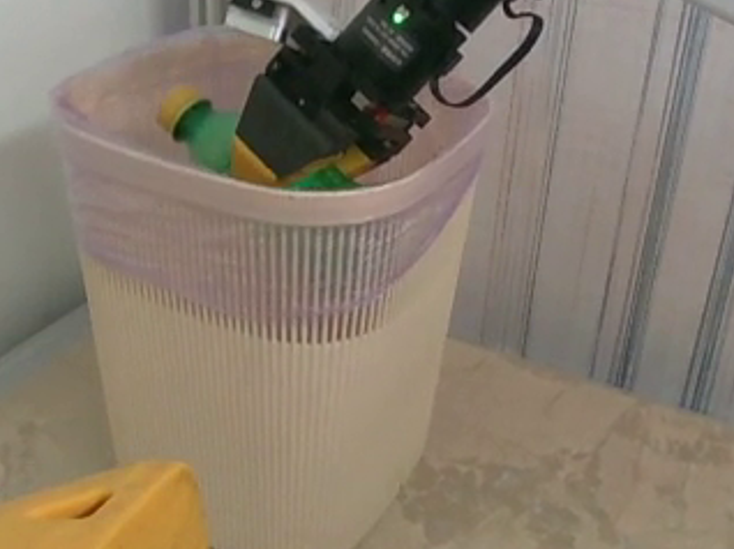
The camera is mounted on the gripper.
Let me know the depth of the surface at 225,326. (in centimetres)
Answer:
52.6
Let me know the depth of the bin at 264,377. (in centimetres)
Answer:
54.1
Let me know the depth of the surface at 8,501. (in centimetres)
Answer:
70.0
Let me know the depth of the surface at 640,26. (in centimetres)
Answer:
73.8
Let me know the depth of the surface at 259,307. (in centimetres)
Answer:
51.1
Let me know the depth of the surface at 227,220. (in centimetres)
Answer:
48.2
